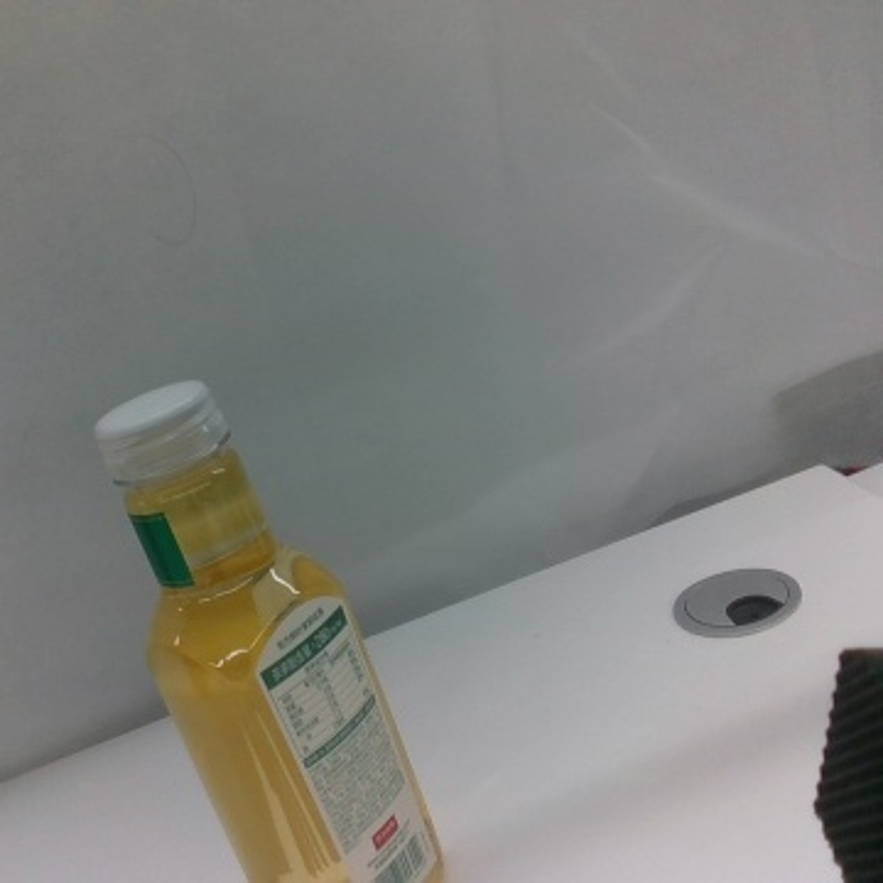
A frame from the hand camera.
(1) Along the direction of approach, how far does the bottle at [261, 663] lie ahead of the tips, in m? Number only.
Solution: 0.199
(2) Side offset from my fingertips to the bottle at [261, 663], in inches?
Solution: 1.1 to the left
